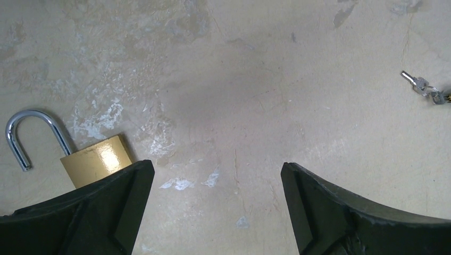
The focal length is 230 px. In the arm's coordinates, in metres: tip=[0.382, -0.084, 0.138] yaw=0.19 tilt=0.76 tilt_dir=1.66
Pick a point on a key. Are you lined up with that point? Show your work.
Key: at (420, 84)
Where the gripper would land if lowered straight down: (211, 140)
Offset right in the picture ≈ 0.271 m
Offset up in the picture ≈ 0.071 m
Picture right, in the arm's axes = (cos(yaw), sin(yaw)) = (cos(0.19), sin(0.19)) = (0.982, 0.189)
Picture up, in the arm's axes = (-sin(yaw), cos(yaw)) = (-0.189, 0.982)
Move = offset right * picture right + offset up * picture up = 0.271 * (0.982, 0.189) + 0.071 * (-0.189, 0.982) = (0.253, 0.121) m
Target = tip + move = (0.382, -0.084) + (0.253, 0.121) = (0.635, 0.037) m
Distance to move = sqrt(0.253^2 + 0.121^2) = 0.280 m
Lined up (within 0.02 m)? 0.280 >= 0.02, so no
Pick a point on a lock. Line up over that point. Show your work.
Lock: at (98, 160)
Where the gripper would land if lowered straight down: (211, 140)
Offset right in the picture ≈ -0.121 m
Offset up in the picture ≈ -0.017 m
Picture right, in the arm's axes = (cos(yaw), sin(yaw)) = (cos(0.19), sin(0.19)) = (0.982, 0.189)
Picture up, in the arm's axes = (-sin(yaw), cos(yaw)) = (-0.189, 0.982)
Move = offset right * picture right + offset up * picture up = -0.121 * (0.982, 0.189) + (-0.017) * (-0.189, 0.982) = (-0.116, -0.040) m
Target = tip + move = (0.382, -0.084) + (-0.116, -0.040) = (0.266, -0.124) m
Distance to move = sqrt((-0.116)^2 + (-0.040)^2) = 0.123 m
Lined up before moving (within 0.02 m)? 0.123 >= 0.02, so no
